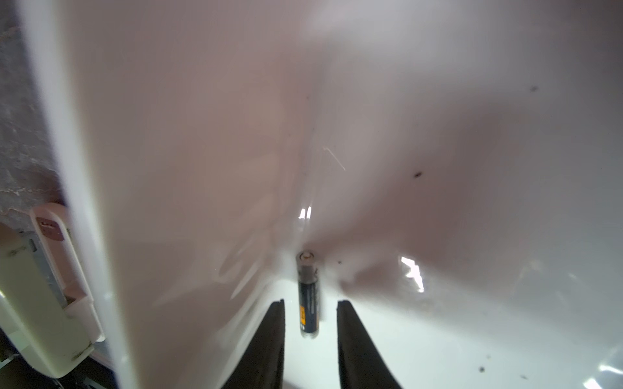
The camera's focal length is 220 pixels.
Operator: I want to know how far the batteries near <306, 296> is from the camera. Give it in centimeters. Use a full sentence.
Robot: Along the camera's viewing axis, the batteries near <306, 296> is 10.4 centimeters out.
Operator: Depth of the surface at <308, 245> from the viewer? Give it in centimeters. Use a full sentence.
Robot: Looking through the camera, the surface at <308, 245> is about 9.8 centimeters away.
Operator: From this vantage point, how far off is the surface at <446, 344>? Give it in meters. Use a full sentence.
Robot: The surface at <446, 344> has a depth from the camera of 0.100 meters.
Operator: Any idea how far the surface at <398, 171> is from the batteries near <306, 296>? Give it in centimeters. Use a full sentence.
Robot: The distance of the surface at <398, 171> from the batteries near <306, 296> is about 6.8 centimeters.
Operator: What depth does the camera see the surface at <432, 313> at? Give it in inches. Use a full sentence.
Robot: In this image, the depth of the surface at <432, 313> is roughly 3.8 inches.
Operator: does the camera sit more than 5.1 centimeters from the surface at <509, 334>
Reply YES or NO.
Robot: YES.
